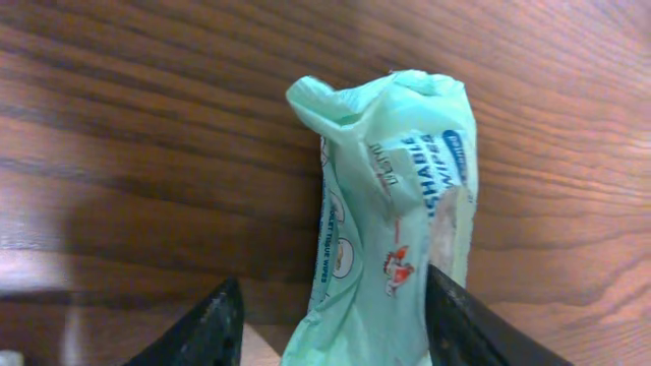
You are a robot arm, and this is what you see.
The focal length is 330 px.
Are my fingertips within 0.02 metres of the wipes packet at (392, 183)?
No
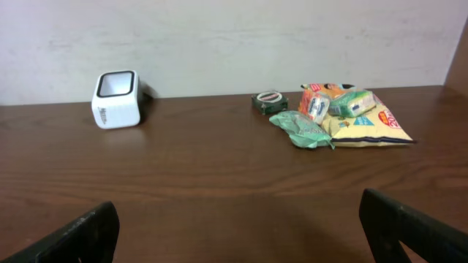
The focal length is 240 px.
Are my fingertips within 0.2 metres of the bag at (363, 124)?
No
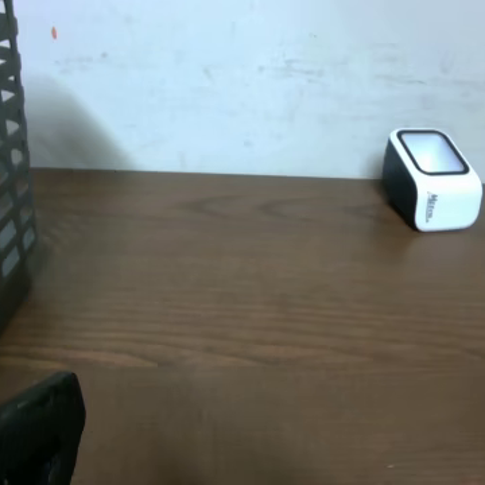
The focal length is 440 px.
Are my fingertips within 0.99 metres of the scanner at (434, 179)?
Yes
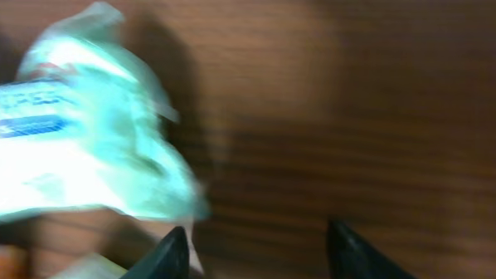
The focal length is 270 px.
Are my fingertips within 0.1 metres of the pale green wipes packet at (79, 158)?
Yes
